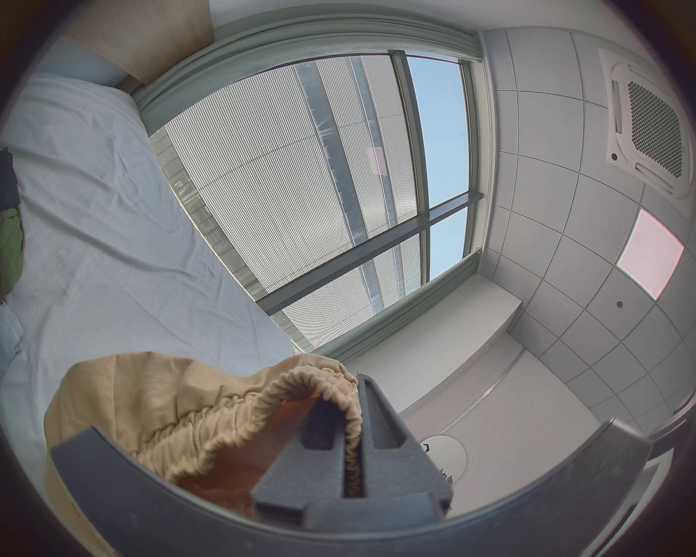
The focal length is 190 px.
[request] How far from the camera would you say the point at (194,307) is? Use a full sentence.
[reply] Measured from the camera, the point at (194,307) is 54.8 cm away.
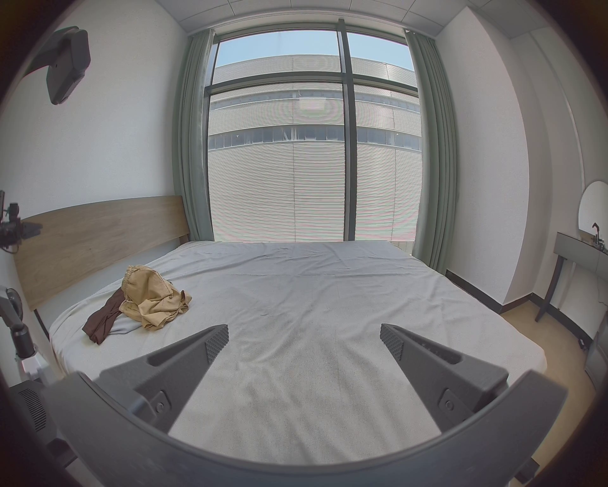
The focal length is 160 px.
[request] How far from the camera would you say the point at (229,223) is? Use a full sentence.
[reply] Measured from the camera, the point at (229,223) is 157.8 cm away.
